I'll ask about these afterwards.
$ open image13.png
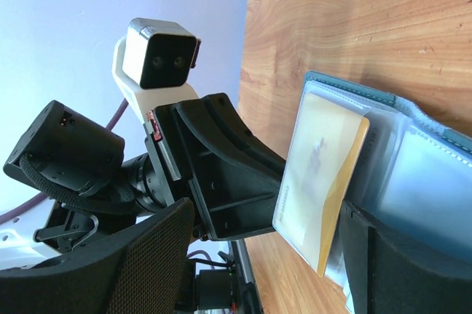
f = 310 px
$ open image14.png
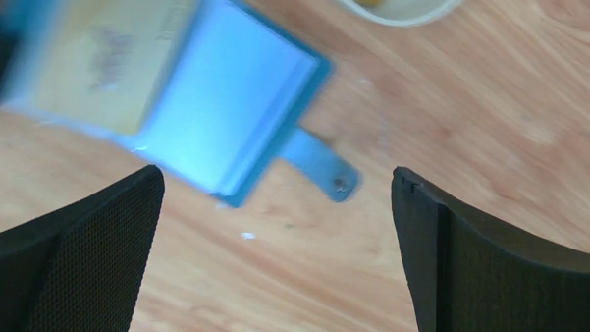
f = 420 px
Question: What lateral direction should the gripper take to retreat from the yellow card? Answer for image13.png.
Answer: left

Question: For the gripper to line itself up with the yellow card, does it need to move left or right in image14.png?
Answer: left

